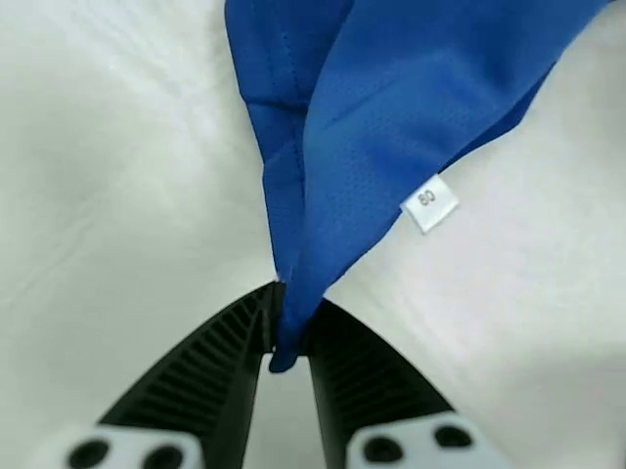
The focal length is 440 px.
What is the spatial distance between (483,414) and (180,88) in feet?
0.604

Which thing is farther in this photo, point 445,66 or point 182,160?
point 182,160

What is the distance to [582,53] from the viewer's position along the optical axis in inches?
5.55

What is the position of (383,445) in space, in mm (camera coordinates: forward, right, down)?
(76, 12, 36)

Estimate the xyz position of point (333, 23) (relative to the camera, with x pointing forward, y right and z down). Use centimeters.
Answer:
(14.8, 0.7, -7.0)

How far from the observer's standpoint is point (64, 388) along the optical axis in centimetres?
24.0

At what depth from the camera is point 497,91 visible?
0.139 m

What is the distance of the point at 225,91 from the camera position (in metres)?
0.168

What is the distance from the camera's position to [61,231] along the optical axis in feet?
0.672

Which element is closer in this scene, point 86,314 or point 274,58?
point 274,58

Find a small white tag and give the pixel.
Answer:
(429,203)

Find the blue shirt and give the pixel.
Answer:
[391, 107]

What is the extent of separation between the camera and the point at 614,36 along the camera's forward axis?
137 millimetres

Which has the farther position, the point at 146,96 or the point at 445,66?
the point at 146,96

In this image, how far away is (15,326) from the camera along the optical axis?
0.758 ft

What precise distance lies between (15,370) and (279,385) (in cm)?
15.2

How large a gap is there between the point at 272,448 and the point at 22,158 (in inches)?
7.04

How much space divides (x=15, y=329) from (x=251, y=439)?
13.6cm

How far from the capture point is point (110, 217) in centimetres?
19.7
